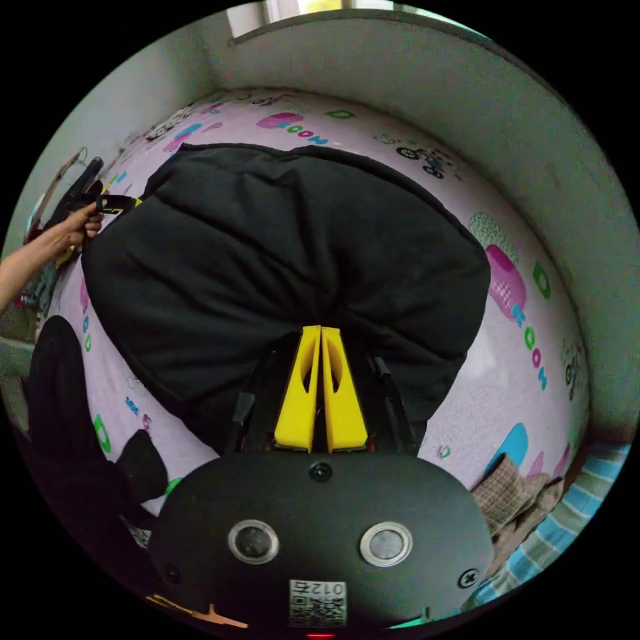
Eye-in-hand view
- Identify the one closer to the camera: the surface at (469, 211) or the surface at (446, 461).
- the surface at (446, 461)
- How far does the camera sit from the surface at (485, 325)?
- 8.7 inches
- Next, the distance between the surface at (487, 329) and the surface at (446, 461).
- 8.2 inches
- I'd like the distance from the camera to the surface at (427, 171).
- 11.0 inches
- distance from camera to the surface at (429, 457)?
- 7.8 inches
- How far away from the viewer does the surface at (481, 339) sit?
- 8.5 inches
